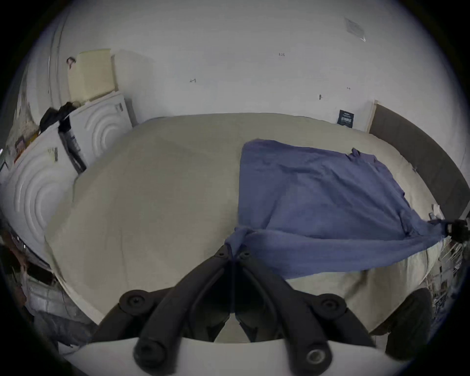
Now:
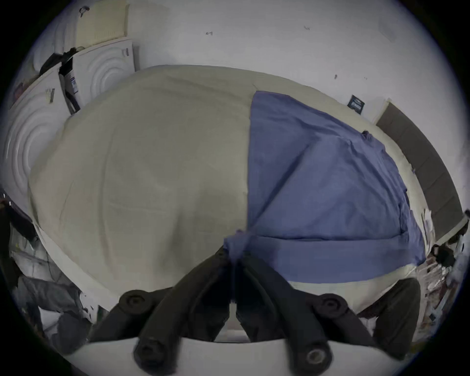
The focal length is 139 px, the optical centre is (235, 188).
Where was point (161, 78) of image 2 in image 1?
[156, 139]
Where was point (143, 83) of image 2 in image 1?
[140, 145]
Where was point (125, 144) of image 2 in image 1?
[136, 229]
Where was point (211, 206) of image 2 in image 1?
hidden
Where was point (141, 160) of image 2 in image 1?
[153, 249]
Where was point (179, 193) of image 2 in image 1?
hidden
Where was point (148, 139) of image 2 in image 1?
[155, 227]
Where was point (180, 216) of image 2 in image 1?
hidden
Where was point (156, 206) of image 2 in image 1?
hidden
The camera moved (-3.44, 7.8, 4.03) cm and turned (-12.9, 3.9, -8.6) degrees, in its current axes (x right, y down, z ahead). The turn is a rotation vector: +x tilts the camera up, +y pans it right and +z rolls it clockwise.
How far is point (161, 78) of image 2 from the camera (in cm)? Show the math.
In image 1: (156, 139)
Lens distortion: too large to triangulate
Depth by eye ≈ 41.2 cm
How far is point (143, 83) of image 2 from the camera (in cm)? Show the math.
In image 1: (140, 145)
Lens distortion: too large to triangulate
Depth by eye ≈ 38.4 cm
